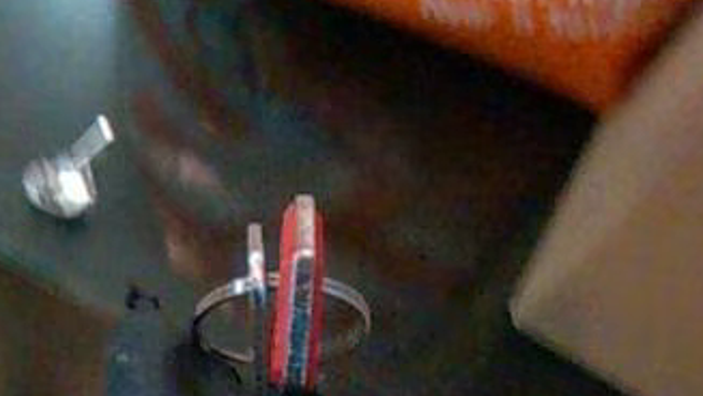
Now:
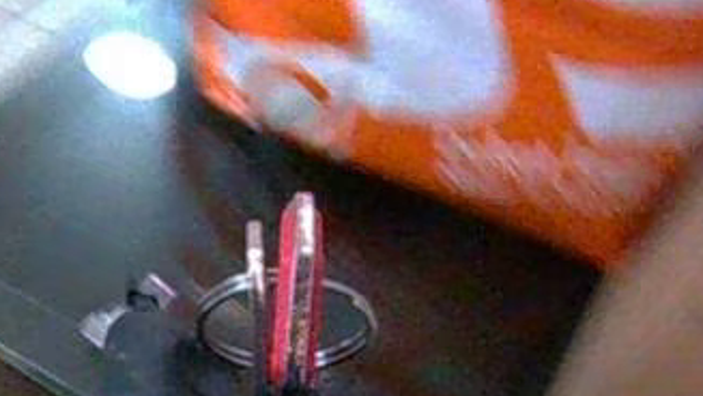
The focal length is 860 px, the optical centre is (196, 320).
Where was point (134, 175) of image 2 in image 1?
[78, 8]
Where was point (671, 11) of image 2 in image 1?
out of view
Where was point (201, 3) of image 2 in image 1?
out of view
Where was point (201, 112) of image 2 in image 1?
out of view
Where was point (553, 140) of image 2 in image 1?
out of view
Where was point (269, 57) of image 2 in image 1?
out of view
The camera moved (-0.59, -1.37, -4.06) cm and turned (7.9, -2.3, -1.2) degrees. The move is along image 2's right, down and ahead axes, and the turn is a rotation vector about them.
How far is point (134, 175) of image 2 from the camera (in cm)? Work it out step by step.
In image 1: (78, 8)
Lens distortion: small
Without the rotation = (78, 8) rotated by (-7.9, 2.3, 1.2) degrees = (122, 136)
Disparity in y = 136 − 175 = -39 px
Pixels from centre = 136 − 320 = -184 px
Depth = (focal length × move down − pixels from centre × move ahead) / disparity = (860 × (-1.37) − (-184) × (-4.06)) / (-39) = (-1178.2 − 747.04) / (-39) = -1925.24 / (-39) = 49.4 cm
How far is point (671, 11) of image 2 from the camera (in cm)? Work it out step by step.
In image 1: out of view, so can't triangulate
Depth by eye ≈ 35.2 cm
